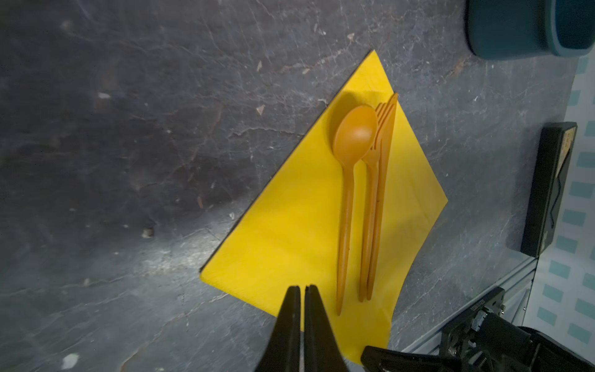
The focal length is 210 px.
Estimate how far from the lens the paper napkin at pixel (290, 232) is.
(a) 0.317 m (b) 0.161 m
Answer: b
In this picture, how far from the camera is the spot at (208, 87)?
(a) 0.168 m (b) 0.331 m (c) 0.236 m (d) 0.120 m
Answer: d
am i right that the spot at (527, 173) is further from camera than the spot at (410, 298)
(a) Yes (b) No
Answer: a
